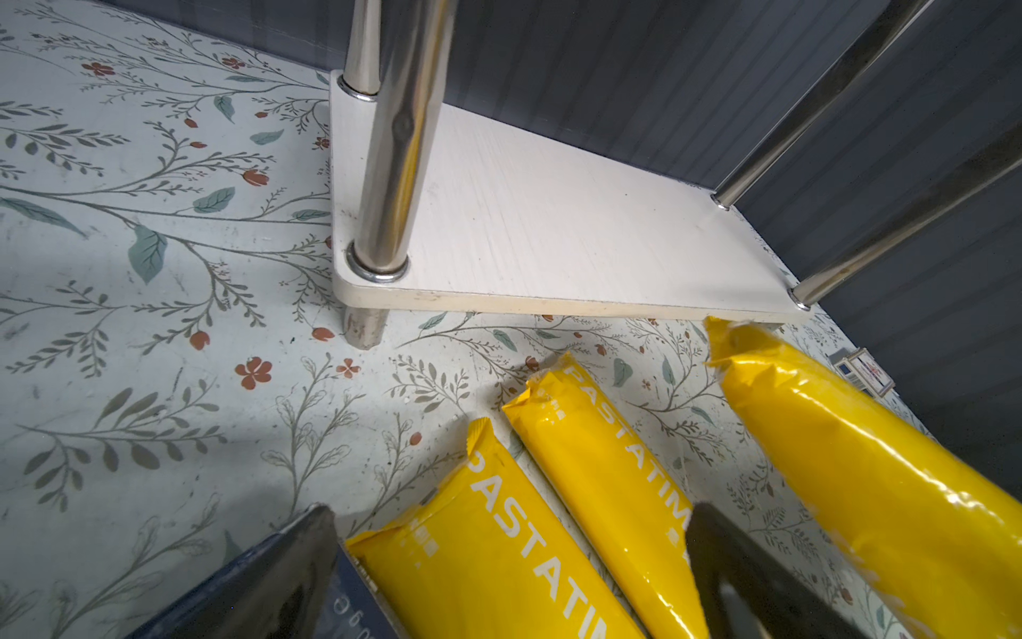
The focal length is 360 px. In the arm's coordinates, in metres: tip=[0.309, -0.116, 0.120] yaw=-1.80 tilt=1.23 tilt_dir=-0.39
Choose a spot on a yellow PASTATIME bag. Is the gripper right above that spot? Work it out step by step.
Yellow PASTATIME bag: pixel (629, 509)
Where the gripper would land: (429, 580)
Error right in the picture ≈ 0.111 m
Error up in the picture ≈ 0.036 m
Picture right, in the arm's axes = (cos(yaw), sin(yaw)) = (cos(-1.80), sin(-1.80)) = (-0.227, -0.974)
Picture up, in the arm's axes = (-sin(yaw), cos(yaw)) = (0.974, -0.227)
Move = error right · picture right + error up · picture up = 0.111 · (-0.227, -0.974) + 0.036 · (0.974, -0.227) = (0.010, -0.116) m
Goal = tip + move = (0.309, -0.116) + (0.010, -0.116) = (0.319, -0.232) m
Length of the move = √(0.010² + (-0.116)²) = 0.116 m
Lined up (within 0.02 m)? 0.116 ≥ 0.02, so no
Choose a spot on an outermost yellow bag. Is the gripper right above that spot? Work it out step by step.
Outermost yellow bag: pixel (924, 526)
Where the gripper would land: (429, 580)
Error right in the picture ≈ 0.150 m
Error up in the picture ≈ 0.006 m
Picture right, in the arm's axes = (cos(yaw), sin(yaw)) = (cos(-1.80), sin(-1.80)) = (-0.227, -0.974)
Picture up, in the arm's axes = (-sin(yaw), cos(yaw)) = (0.974, -0.227)
Move = error right · picture right + error up · picture up = 0.150 · (-0.227, -0.974) + 0.006 · (0.974, -0.227) = (-0.028, -0.147) m
Goal = tip + move = (0.309, -0.116) + (-0.028, -0.147) = (0.281, -0.263) m
Length of the move = √((-0.028)² + (-0.147)²) = 0.150 m
Lined up (within 0.02 m)? 0.150 ≥ 0.02, so no
